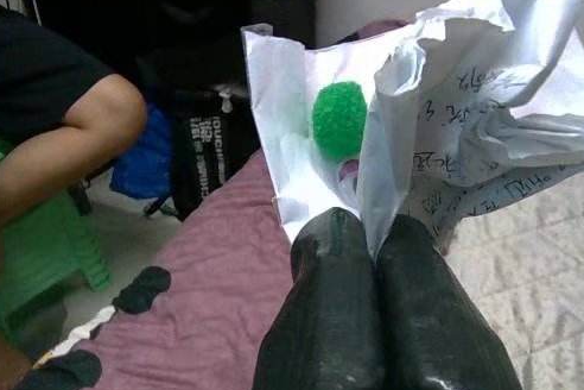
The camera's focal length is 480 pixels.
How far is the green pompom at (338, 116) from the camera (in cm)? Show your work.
Real span ≈ 2.0 cm
Edge pixels: (338, 82), (338, 162)
Span in the image = 162 − 82 = 80 px
Distance from the camera = focal length × real span / span in the image = 480 × 2.0 / 80 = 12.0 cm
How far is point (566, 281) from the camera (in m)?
0.636
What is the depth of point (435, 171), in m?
0.115
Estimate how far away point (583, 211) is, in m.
0.770
